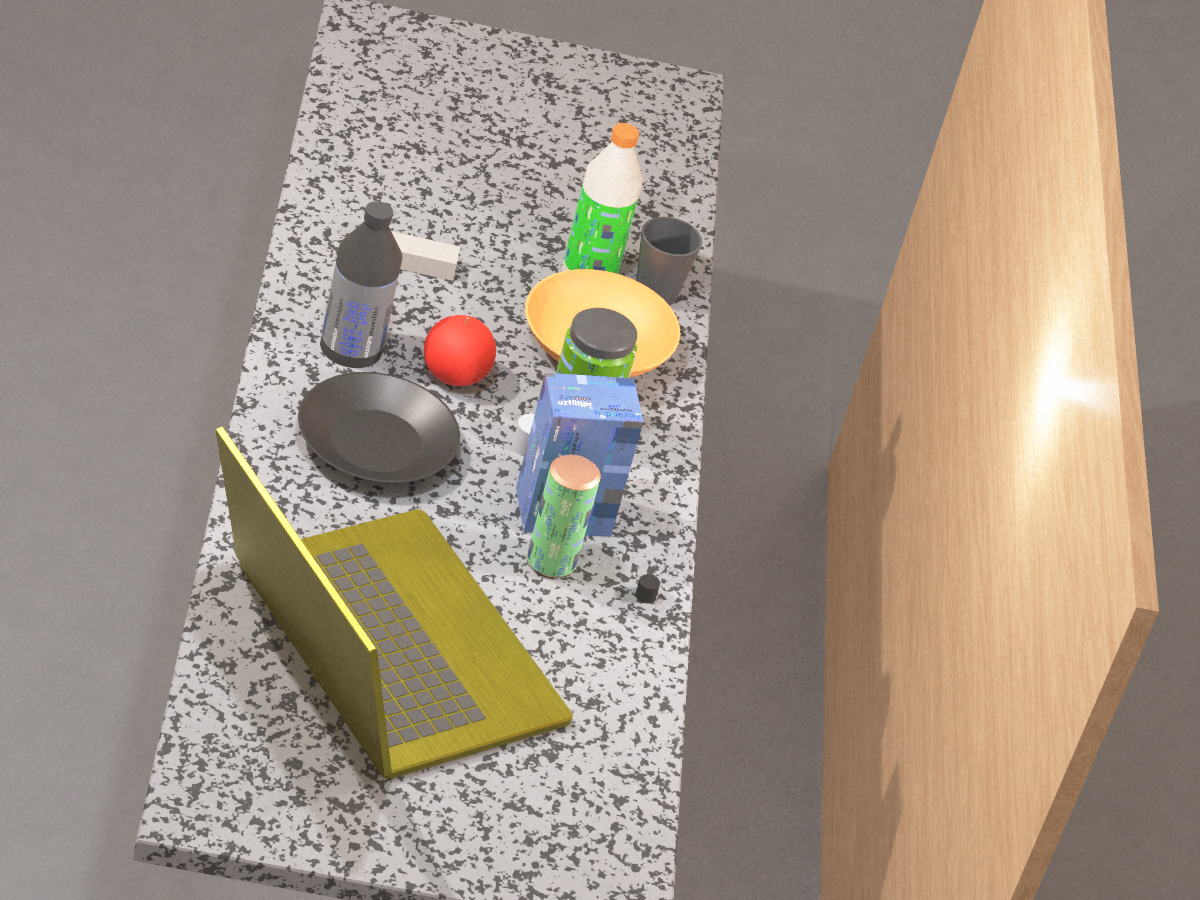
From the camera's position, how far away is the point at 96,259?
479.8cm

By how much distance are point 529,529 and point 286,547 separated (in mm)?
408

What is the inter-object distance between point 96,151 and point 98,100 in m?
0.124

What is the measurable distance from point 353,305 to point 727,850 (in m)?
0.910

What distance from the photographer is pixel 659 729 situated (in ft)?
11.375

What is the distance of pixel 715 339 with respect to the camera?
4.948 metres

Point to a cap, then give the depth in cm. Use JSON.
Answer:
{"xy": [647, 588], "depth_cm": 358.7}

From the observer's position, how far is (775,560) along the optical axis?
462.0 cm

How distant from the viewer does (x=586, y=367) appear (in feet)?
12.101

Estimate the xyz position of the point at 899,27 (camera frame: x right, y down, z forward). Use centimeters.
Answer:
(49.4, -69.6, 565.8)

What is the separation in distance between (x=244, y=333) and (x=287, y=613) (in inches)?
54.35

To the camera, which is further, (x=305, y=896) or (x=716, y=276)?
(x=716, y=276)

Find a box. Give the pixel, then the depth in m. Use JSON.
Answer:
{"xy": [587, 432], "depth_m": 3.558}

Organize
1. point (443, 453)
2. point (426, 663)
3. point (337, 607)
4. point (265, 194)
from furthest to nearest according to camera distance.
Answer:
1. point (265, 194)
2. point (443, 453)
3. point (426, 663)
4. point (337, 607)

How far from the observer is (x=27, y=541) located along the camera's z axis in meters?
4.358

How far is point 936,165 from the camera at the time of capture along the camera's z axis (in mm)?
4384

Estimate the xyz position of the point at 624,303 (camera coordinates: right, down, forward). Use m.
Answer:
(0.028, -0.168, 3.936)

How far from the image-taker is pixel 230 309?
4.777 meters

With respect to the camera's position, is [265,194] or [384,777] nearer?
[384,777]
